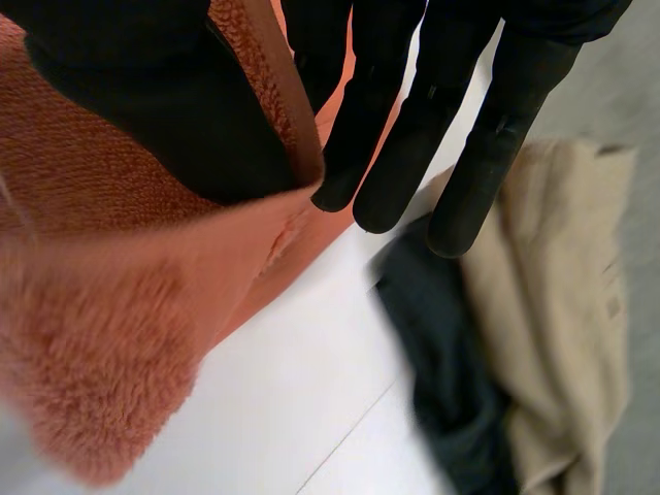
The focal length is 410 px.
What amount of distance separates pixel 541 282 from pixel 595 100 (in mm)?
438

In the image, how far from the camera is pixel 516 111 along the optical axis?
116mm

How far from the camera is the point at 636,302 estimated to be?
57.3 cm

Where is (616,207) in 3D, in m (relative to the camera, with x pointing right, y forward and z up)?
(0.225, 0.312, 0.028)

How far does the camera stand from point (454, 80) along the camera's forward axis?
12.5cm

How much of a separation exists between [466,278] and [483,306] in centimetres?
1.9

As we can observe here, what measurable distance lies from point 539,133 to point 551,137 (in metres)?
0.017

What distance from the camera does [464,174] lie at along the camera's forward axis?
0.122m

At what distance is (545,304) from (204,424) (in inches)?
7.55

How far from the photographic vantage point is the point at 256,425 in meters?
0.194

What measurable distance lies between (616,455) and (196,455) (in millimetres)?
752

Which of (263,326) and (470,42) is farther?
(263,326)

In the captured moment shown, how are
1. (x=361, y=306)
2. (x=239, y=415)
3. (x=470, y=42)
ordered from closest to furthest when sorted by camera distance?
(x=470, y=42)
(x=239, y=415)
(x=361, y=306)

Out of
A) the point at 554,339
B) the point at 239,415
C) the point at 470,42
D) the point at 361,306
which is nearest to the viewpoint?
the point at 470,42

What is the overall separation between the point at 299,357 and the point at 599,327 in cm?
17.8

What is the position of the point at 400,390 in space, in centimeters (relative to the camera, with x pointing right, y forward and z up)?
(5.3, 28.8, -10.4)

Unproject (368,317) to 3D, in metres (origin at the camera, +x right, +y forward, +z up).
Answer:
(0.029, 0.276, -0.049)

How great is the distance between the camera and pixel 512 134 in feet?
0.387

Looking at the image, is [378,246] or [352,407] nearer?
[352,407]

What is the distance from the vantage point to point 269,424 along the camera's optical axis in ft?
0.656

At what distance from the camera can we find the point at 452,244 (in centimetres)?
12.2

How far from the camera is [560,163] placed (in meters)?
0.222

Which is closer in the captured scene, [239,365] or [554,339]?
[239,365]
